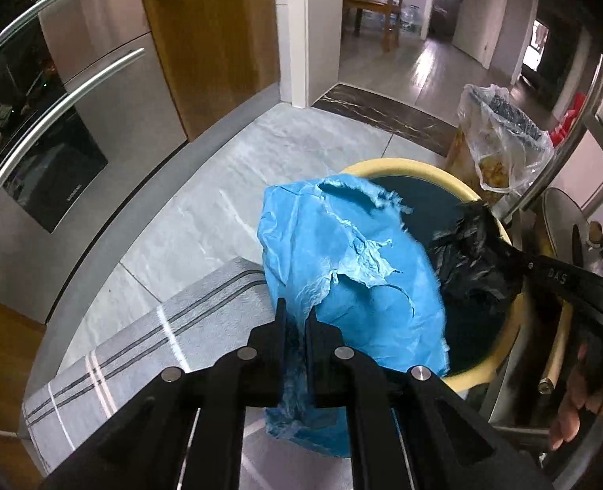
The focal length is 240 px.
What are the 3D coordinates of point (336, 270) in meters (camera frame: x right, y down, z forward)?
(0.018, 0.013, 0.126)

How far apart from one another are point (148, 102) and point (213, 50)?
21.7 centimetres

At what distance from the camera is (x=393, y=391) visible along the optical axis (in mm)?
63

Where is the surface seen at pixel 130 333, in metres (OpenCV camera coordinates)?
(-0.182, 0.094, 0.201)

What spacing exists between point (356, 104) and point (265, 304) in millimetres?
883

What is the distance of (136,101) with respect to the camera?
1.131 feet

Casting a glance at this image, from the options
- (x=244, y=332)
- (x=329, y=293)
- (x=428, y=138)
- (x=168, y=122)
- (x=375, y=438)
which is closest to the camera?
(x=375, y=438)

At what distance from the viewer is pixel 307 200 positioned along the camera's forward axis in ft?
0.512

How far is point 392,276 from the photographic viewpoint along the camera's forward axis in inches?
5.46

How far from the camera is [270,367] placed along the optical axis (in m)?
0.072

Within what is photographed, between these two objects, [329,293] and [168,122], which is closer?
[329,293]

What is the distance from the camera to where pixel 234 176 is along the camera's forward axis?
2.038 feet

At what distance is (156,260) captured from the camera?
19.75 inches

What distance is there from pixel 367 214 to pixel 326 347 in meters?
0.110

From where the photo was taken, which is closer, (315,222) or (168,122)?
(315,222)

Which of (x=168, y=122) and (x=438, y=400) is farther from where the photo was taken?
(x=168, y=122)

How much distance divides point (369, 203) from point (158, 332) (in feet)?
0.749

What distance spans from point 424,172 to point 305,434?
0.966 feet

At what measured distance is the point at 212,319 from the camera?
214 mm

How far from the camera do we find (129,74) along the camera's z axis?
0.291 metres

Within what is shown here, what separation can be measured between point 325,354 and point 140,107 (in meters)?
0.548

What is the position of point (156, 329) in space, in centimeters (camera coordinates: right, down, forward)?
(-14.7, 8.6, 20.6)

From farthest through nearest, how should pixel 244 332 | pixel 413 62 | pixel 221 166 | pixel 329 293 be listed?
pixel 413 62, pixel 221 166, pixel 244 332, pixel 329 293
